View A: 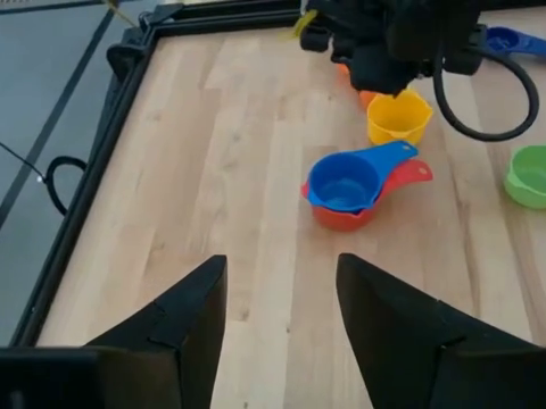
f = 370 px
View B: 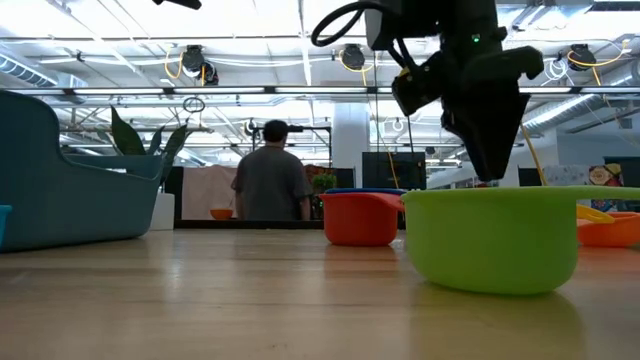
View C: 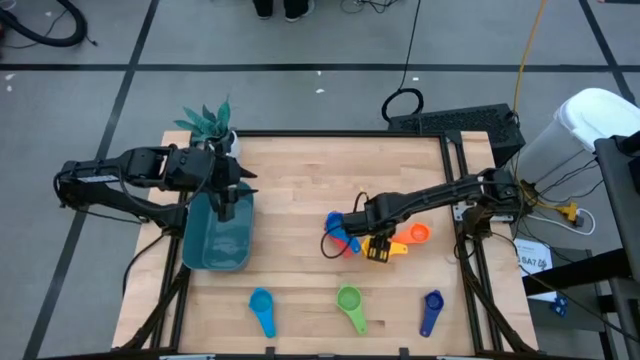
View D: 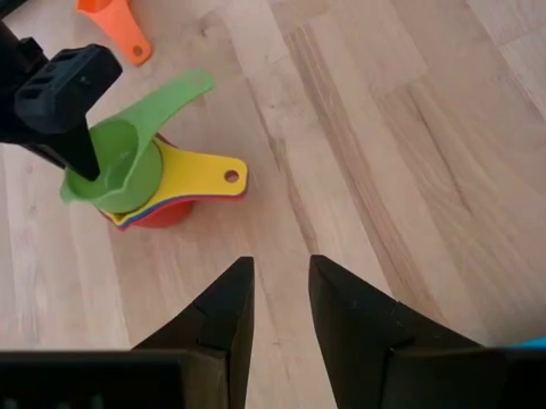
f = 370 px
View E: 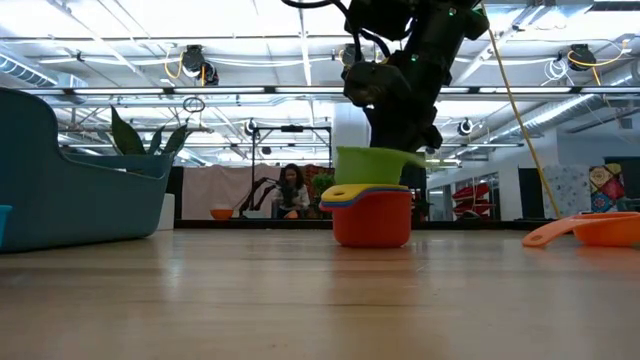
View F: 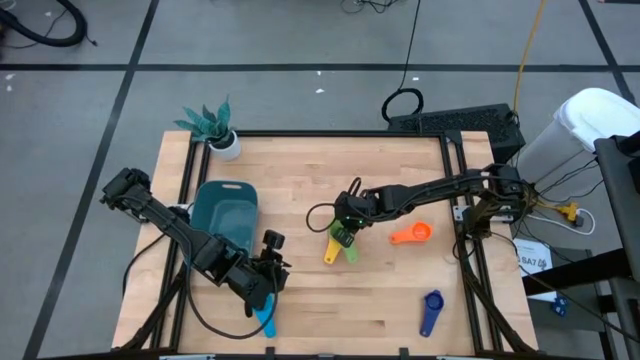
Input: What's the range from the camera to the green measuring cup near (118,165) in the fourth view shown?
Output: Somewhere near 27.5 centimetres.
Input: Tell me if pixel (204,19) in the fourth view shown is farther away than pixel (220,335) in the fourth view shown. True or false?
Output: true
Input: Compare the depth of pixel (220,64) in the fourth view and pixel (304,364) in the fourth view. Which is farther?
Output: Pixel (220,64) in the fourth view is deeper.
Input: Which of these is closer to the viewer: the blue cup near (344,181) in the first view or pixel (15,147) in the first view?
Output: That would be the blue cup near (344,181) in the first view.
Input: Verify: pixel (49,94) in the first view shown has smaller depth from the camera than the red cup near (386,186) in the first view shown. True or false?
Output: false
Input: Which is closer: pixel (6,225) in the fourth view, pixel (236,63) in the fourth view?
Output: Pixel (236,63) in the fourth view sits closer.
